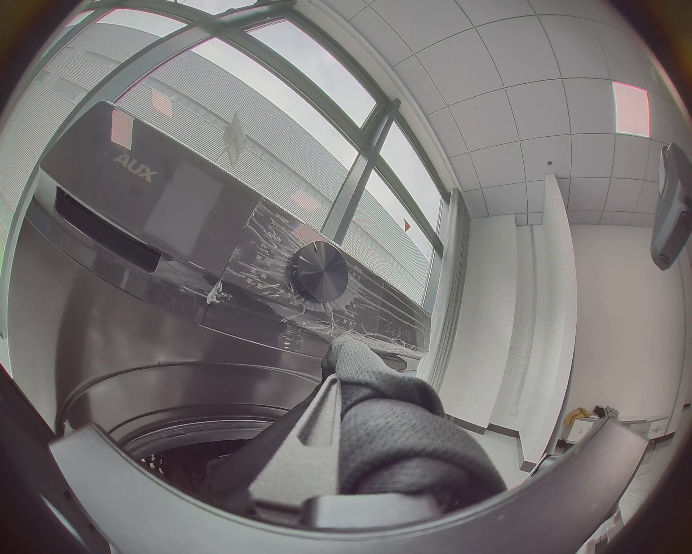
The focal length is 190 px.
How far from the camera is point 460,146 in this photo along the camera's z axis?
167.3 cm

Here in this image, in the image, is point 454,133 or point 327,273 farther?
point 454,133

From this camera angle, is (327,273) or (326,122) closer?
(327,273)

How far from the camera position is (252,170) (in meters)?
0.793

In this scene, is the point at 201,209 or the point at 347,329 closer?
the point at 201,209

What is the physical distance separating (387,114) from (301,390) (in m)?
2.027

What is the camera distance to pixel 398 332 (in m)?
0.271

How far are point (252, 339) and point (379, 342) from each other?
0.158 m

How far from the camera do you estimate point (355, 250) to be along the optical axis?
1238 mm

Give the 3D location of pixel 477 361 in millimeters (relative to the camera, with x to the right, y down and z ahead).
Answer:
(1573, 1026, 1833)

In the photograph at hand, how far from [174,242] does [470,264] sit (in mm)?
2975

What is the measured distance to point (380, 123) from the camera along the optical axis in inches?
52.45

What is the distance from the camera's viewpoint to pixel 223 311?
0.426ft

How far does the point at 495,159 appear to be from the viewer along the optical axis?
5.262 feet

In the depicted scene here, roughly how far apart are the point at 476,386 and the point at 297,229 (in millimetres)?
2570

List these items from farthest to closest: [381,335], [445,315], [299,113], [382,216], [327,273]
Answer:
1. [445,315]
2. [382,216]
3. [299,113]
4. [381,335]
5. [327,273]

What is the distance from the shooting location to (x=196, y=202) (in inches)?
4.45

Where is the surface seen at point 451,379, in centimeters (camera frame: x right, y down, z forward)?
(129.3, 127.9, 194.0)

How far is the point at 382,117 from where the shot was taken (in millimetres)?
1378

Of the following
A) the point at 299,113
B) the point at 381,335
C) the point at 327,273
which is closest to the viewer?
the point at 327,273

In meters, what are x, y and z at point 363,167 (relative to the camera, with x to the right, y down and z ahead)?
(0.115, -0.724, 1.145)

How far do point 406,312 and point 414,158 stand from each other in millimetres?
2144

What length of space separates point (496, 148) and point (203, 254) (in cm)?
265.2
